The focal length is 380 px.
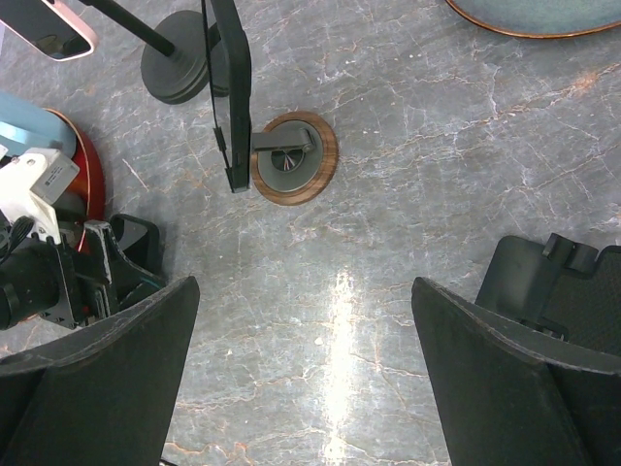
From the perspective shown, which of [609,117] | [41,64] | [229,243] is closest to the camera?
[609,117]

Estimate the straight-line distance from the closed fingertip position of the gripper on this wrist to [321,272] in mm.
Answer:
198

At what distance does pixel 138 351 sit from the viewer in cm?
9.8

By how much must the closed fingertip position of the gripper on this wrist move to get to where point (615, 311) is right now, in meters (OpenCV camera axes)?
(0.145, 0.015, 0.026)

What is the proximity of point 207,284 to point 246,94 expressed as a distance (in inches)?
9.42

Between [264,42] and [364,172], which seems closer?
[364,172]

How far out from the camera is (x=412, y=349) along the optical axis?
0.305 meters

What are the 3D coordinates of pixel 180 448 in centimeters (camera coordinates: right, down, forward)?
(-13.2, 22.1, 38.8)

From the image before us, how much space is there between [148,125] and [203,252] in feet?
0.611

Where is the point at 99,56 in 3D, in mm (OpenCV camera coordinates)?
(-294, -249, 528)

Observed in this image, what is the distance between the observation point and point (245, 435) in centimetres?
35.9

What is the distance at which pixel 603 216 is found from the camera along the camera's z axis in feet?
0.859

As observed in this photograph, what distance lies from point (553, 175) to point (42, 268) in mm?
406

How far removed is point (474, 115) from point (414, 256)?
12.5cm

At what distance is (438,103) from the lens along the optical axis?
0.320 meters

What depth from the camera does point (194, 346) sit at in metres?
0.397

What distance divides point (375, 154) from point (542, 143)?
0.129 metres

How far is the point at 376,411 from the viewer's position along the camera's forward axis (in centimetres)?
31.1

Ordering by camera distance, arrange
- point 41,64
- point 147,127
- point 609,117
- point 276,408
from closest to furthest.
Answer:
point 609,117
point 276,408
point 147,127
point 41,64

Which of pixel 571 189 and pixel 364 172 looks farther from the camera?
pixel 364 172

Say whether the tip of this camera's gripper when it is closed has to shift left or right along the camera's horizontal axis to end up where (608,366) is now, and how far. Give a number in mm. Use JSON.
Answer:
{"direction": "right", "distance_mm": 54}

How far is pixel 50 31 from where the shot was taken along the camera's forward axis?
322 millimetres

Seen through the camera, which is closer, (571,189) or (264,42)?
(571,189)

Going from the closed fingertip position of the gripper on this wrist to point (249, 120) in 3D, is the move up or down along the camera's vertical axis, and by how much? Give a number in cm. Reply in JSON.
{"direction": "up", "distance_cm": 9.2}

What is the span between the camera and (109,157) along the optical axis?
49.3 cm

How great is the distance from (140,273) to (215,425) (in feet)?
0.552

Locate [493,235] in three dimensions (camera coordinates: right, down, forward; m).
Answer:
(0.142, 0.001, 0.290)
